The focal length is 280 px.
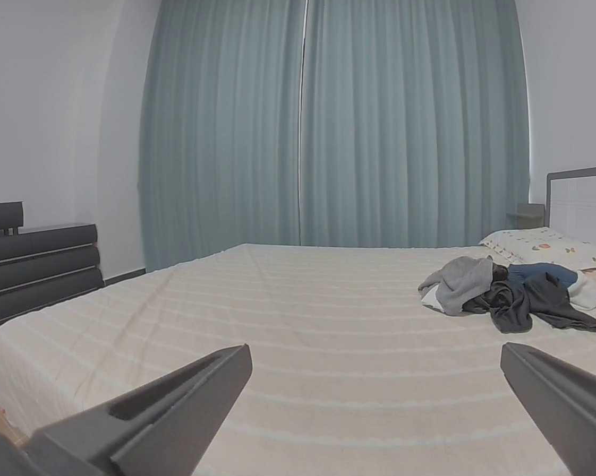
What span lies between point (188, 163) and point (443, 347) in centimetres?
235.8

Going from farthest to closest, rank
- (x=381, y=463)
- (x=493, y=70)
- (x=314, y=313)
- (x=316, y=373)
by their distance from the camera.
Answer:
(x=493, y=70), (x=314, y=313), (x=316, y=373), (x=381, y=463)

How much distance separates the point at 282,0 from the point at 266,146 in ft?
4.20

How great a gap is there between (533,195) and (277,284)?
1780mm

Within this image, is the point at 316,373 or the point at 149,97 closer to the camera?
the point at 316,373

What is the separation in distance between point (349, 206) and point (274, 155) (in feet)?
2.22

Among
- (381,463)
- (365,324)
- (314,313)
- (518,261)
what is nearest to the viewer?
(381,463)

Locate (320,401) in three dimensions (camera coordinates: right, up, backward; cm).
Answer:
(2.3, -25.4, -39.8)

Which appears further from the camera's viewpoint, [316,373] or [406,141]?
[406,141]

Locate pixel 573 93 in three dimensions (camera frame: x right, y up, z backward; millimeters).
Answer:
(1409, 768, -848)

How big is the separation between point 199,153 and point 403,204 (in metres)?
1.70

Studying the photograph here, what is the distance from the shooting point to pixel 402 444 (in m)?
0.29

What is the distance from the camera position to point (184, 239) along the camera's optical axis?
2.44 m

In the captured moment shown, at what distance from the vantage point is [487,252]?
47.52 inches

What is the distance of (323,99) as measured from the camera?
72.99 inches

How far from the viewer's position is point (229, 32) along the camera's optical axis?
2041 mm

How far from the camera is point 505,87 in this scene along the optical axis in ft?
4.65

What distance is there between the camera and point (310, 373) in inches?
18.79

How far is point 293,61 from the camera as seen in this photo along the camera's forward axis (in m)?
1.88

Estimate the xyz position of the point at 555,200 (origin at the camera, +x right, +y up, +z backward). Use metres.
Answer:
(1.452, 0.198, -1.118)

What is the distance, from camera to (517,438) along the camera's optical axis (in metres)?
0.23

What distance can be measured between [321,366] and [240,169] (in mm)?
1873

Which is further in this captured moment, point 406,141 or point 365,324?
point 406,141
